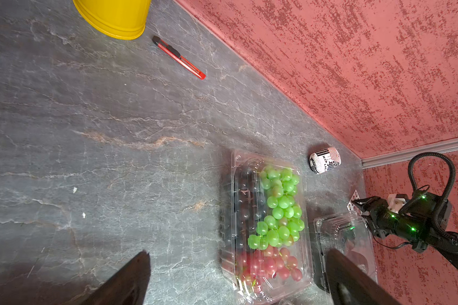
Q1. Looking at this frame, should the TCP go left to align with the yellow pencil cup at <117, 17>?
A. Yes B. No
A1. A

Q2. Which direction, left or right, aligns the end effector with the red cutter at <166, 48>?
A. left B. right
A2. A

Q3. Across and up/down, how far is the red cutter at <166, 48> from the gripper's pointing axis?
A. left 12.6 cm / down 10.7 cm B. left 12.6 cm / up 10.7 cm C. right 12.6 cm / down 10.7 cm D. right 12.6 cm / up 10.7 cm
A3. B

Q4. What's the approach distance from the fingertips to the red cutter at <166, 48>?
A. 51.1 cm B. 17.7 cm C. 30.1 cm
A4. C

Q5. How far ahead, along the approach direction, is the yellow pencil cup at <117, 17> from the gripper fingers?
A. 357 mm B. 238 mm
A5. B

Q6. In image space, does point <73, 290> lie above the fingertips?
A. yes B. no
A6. B

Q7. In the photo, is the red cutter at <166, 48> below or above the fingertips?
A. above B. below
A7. A

